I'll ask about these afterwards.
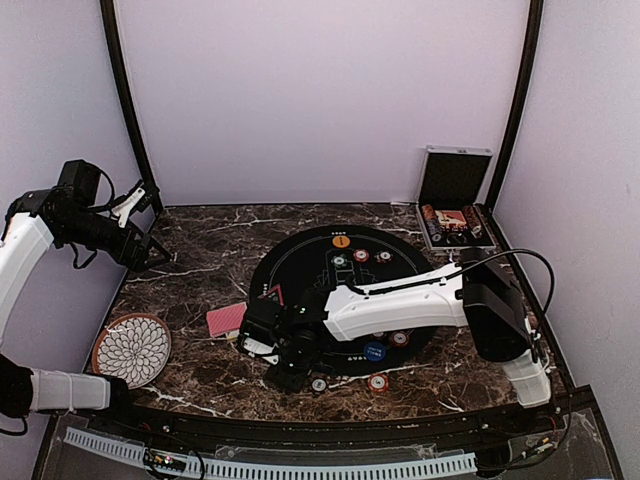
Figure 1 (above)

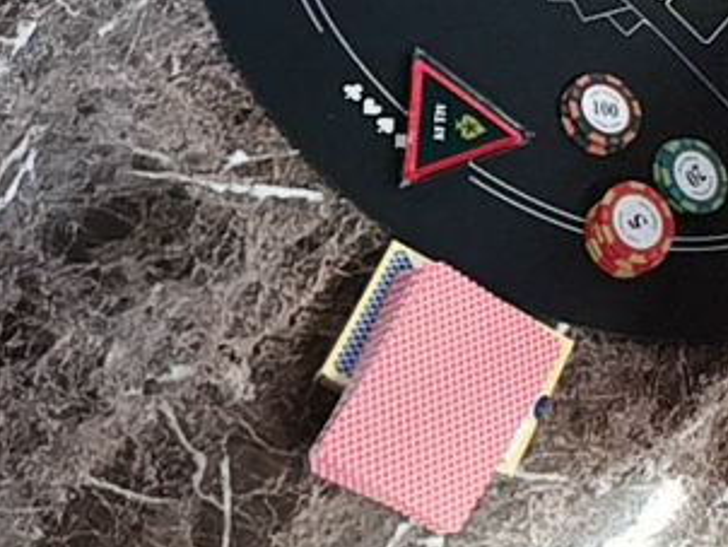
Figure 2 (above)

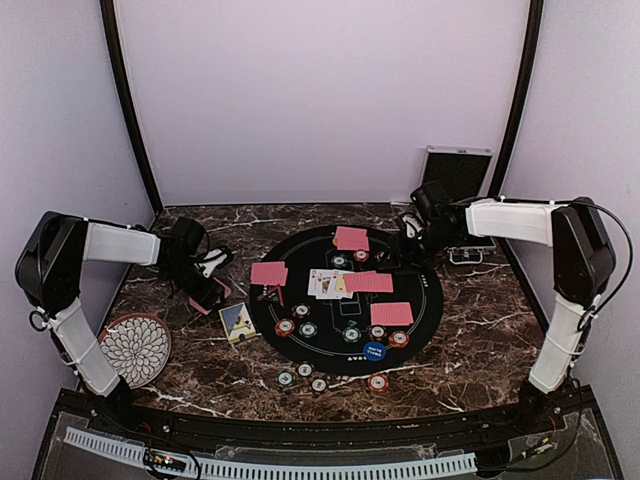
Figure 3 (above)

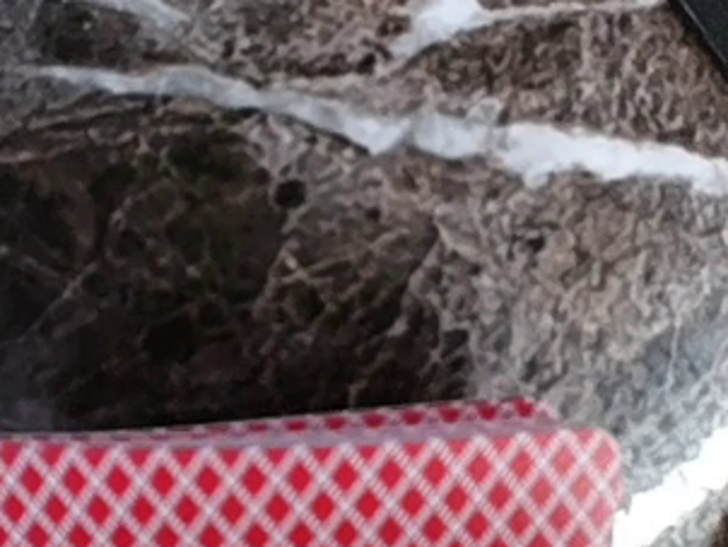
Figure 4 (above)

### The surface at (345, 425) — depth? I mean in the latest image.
That's 0.077 m.

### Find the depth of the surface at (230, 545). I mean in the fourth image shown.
Close to 0.068 m.

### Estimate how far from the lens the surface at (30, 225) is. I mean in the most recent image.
Somewhere near 0.090 m.

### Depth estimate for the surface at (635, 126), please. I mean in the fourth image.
Estimated at 0.094 m.

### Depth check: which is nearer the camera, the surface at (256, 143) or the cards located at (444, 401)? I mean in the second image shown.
The cards located at (444, 401) is nearer.

